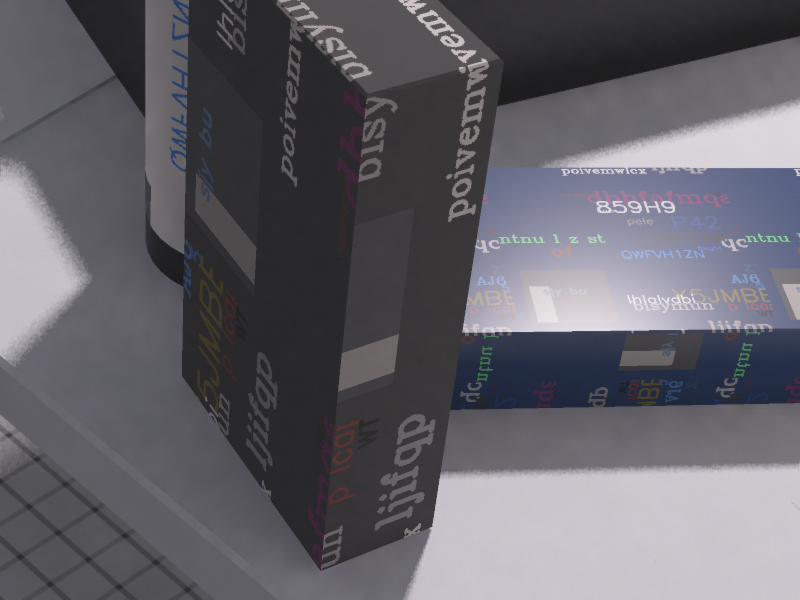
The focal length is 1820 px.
[request] Measure the box at pixel (333, 249) to the spot at pixel (626, 391), straight line. Report lengths in meters. Roughly is fine.
[reply] 0.17 metres
[request] Tell me if the spot at pixel (254, 338) is beyond 0.26 metres from the camera. Return a boolean.
[reply] true
[request] The box at pixel (333, 249) nearer to the lens than the spot at pixel (583, 325)? Return a boolean.
[reply] true
[request] Which one's nearer, the spot at pixel (661, 38) or the spot at pixel (708, 318)?
[reply] the spot at pixel (708, 318)
[request] Tell me: the spot at pixel (141, 73) or the spot at pixel (261, 355), which is nearer the camera?
[reply] the spot at pixel (261, 355)
[request] 0.92 metres — is the spot at pixel (626, 391) closer than that to the camera? Return a boolean.
[reply] true
[request] How far is the spot at pixel (583, 325) to the spot at pixel (261, 355) (meters)? Roughly is fine.
[reply] 0.11 metres
